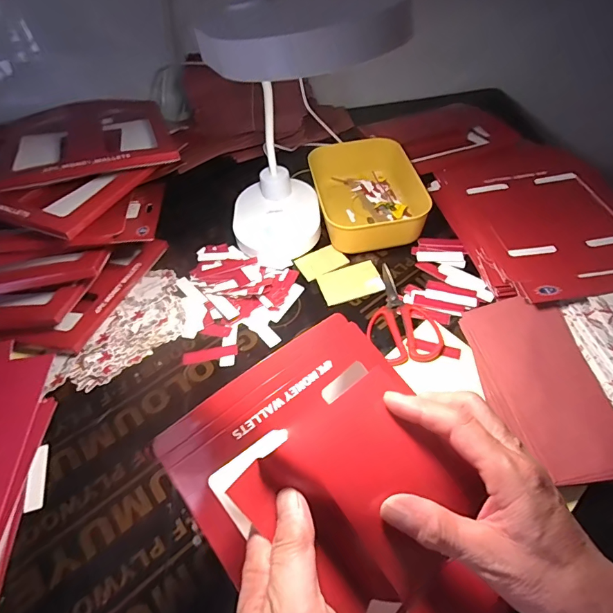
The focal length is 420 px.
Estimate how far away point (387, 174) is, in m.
0.56
